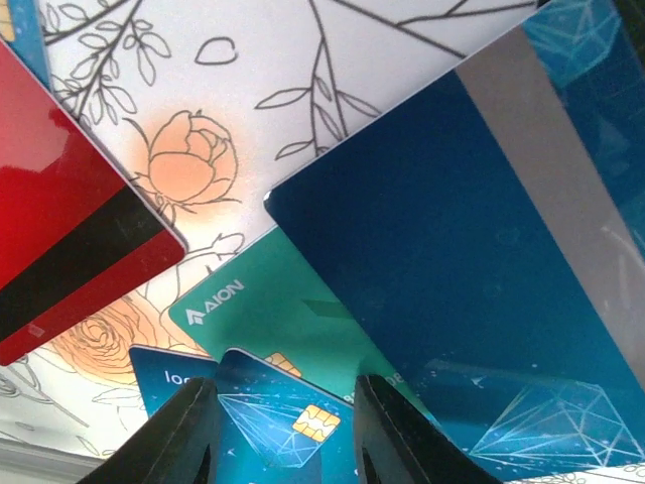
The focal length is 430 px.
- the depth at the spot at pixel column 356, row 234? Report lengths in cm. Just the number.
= 7.6
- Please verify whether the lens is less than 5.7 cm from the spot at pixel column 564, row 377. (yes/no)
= No
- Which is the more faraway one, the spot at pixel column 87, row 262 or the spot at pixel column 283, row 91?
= spot at pixel column 87, row 262
